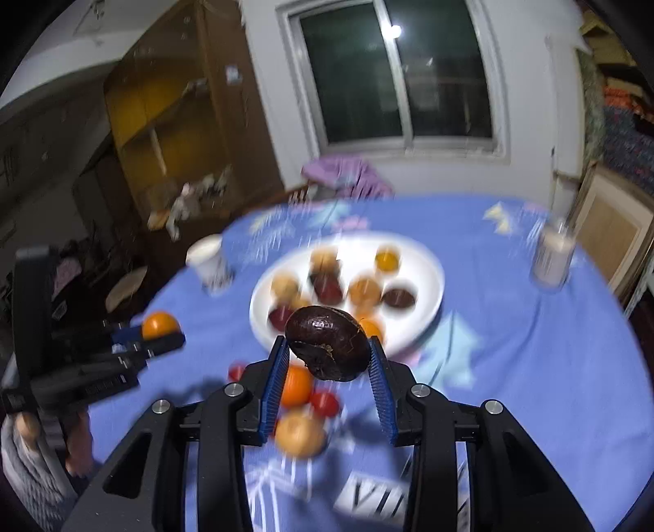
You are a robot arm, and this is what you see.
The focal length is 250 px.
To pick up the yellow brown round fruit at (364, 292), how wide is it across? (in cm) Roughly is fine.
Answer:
The real width of the yellow brown round fruit at (364, 292) is roughly 4 cm.
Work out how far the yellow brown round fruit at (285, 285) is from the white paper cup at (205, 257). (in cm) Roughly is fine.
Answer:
Taking depth into account, the yellow brown round fruit at (285, 285) and the white paper cup at (205, 257) are 16 cm apart.
